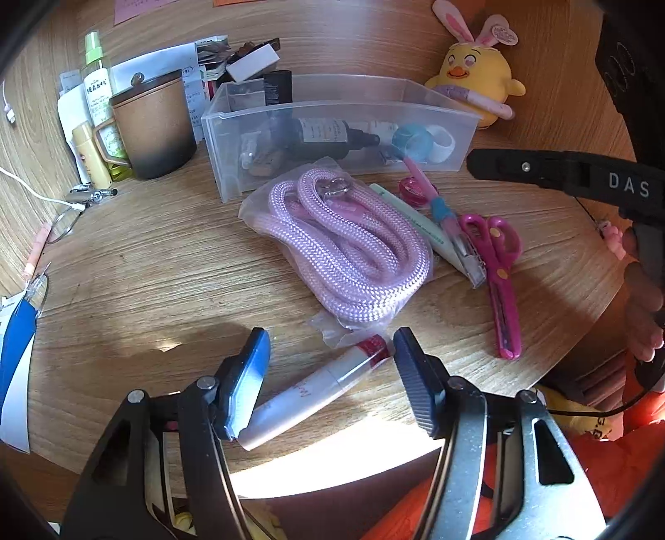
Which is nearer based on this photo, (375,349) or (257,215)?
(375,349)

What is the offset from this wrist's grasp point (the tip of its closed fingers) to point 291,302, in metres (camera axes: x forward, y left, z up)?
(0.012, 0.023, 0.016)

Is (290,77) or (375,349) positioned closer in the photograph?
(375,349)

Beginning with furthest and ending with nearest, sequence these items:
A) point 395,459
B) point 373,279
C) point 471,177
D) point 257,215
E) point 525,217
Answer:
point 471,177, point 525,217, point 257,215, point 373,279, point 395,459

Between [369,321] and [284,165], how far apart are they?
14.4 centimetres

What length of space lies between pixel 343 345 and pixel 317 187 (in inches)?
4.17

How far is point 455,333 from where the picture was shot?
131 mm

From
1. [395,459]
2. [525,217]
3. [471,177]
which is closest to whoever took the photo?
[395,459]

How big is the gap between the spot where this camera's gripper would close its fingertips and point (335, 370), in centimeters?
2.6

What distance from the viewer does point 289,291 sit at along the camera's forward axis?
0.15 metres

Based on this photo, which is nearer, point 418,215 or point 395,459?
point 395,459

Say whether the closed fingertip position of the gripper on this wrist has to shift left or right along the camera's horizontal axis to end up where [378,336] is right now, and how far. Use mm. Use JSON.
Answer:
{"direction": "right", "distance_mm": 23}

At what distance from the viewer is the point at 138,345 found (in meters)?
0.12

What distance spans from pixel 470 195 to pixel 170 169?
0.32m

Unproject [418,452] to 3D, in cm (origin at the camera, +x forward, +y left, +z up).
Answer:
(9.2, -4.0, -8.6)

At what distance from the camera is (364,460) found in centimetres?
9.1

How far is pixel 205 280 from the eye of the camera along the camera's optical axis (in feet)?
0.49

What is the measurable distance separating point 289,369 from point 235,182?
0.15m

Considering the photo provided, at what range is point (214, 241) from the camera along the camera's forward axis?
0.17 m

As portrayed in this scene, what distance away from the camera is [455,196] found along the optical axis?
218mm

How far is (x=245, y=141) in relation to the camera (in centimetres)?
16.4

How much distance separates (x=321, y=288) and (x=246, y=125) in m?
0.13

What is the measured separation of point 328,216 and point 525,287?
154 millimetres

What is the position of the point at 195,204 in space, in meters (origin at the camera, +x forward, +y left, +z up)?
(0.197, 0.120, 0.056)

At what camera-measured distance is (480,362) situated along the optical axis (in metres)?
0.12

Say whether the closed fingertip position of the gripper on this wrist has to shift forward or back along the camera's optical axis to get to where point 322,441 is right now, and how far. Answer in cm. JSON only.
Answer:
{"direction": "back", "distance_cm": 3.4}

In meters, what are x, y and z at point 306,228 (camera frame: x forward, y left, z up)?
(0.144, 0.015, 0.023)
